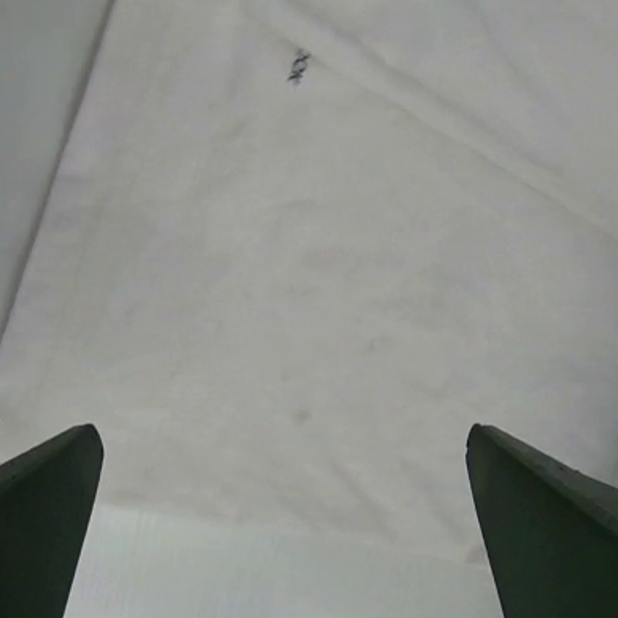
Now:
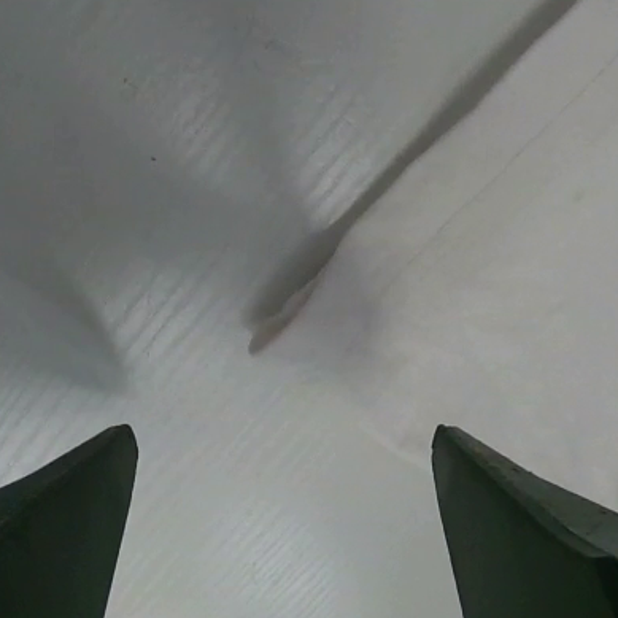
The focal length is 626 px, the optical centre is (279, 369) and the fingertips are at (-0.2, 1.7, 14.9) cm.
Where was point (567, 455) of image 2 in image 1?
[267, 463]
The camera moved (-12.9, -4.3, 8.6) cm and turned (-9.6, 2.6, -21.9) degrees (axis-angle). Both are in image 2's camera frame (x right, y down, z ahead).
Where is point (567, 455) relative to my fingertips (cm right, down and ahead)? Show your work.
Match in image 1: (267, 463)
Lens distortion: small
Without the rotation = (267, 463) rotated by (9.6, -2.6, 21.9) degrees = (225, 344)
Shift in x = 225 − 567 = -342 px
Pixels from centre = 225 − 279 = -54 px
Depth = (focal length × move right − pixels from centre × move ahead) ÷ shift = (626 × (-12.9) − (-54) × 8.6) ÷ (-342) = (-8075.4 − (-464.4)) ÷ (-342) = -7611 ÷ (-342) = 22.3 cm
Right of the camera = (x − centre x) × depth ÷ focal length = (567 − 279) × 22.3 ÷ 626 = 10.3 cm
Down from the camera = (y − centre y) × depth ÷ focal length = (455 − 369) × 22.3 ÷ 626 = 3.1 cm
Offset = (right, down, depth) − fingertips = (10.3, 3.1, 22.3) − (-0.2, 1.7, 14.9) = (10.5, 1.4, 7.4) cm
Between the fingers? no
